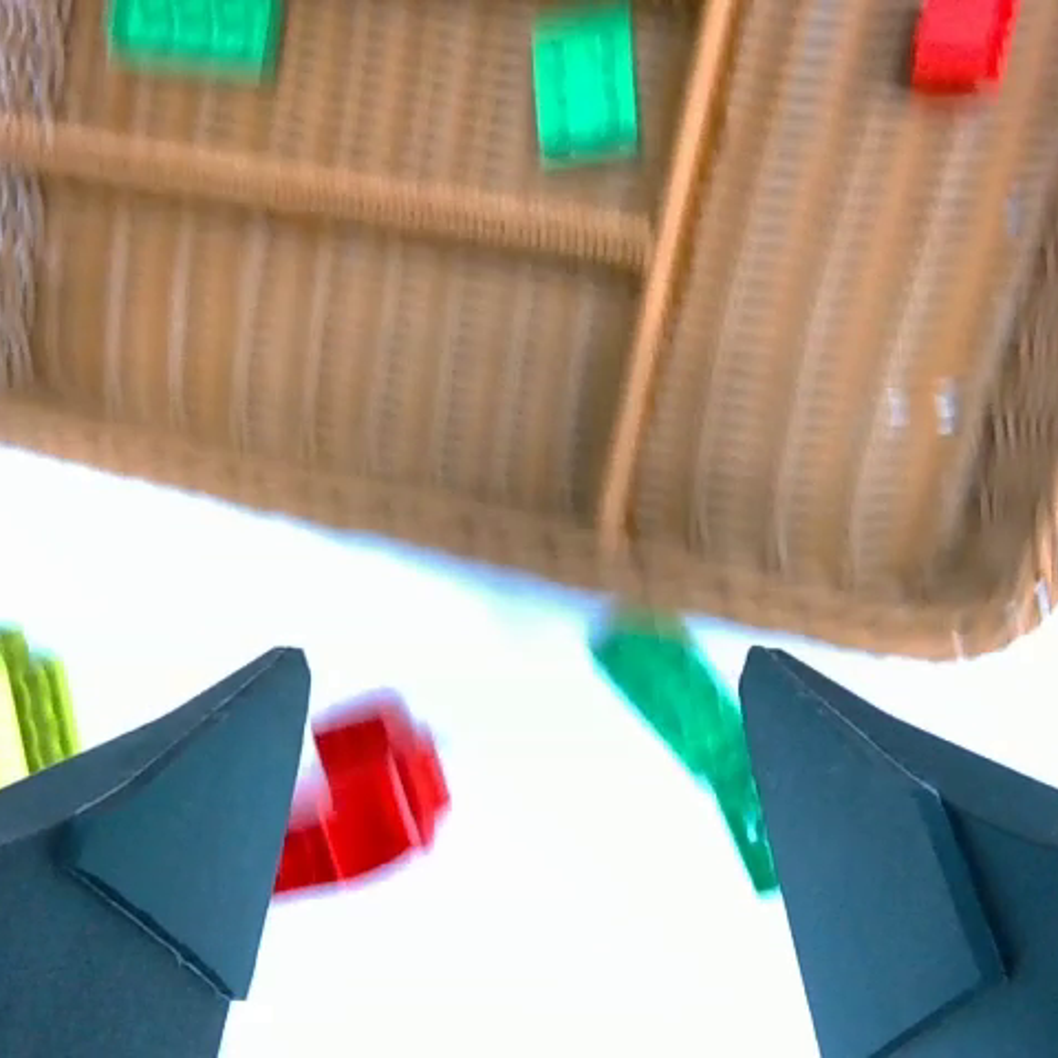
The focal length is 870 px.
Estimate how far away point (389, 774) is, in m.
0.28
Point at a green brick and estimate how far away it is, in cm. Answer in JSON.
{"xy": [583, 49], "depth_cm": 27.1}
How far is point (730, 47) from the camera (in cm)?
25.7
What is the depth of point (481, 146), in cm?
30.4
